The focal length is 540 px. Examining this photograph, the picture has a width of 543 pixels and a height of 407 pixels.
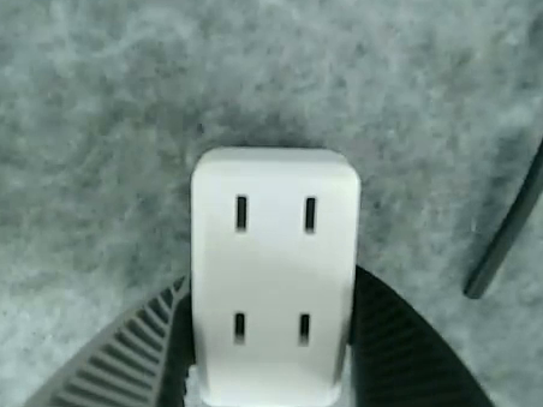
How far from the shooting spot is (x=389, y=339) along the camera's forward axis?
9.6 centimetres

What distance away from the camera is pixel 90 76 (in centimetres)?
10.3

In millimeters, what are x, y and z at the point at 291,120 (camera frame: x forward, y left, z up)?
(111, -4, 17)

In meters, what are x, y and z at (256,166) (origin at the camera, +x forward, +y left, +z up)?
(0.095, 0.003, 0.007)

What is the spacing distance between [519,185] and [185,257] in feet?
0.254

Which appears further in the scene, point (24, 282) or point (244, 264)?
point (24, 282)

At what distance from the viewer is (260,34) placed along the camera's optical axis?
10.2 centimetres

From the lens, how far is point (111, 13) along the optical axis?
0.098 m

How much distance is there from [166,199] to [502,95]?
7.4 centimetres

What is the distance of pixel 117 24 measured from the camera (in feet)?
0.324

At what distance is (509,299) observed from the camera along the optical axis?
137 millimetres

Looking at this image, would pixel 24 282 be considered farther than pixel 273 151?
Yes

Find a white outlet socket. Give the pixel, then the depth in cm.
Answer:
(275, 267), 9.9 cm

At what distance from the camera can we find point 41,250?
11.9 centimetres

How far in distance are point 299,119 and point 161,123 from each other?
2.8 cm

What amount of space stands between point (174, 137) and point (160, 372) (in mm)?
45

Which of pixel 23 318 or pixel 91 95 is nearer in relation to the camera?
pixel 91 95

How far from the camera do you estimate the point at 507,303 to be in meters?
0.138
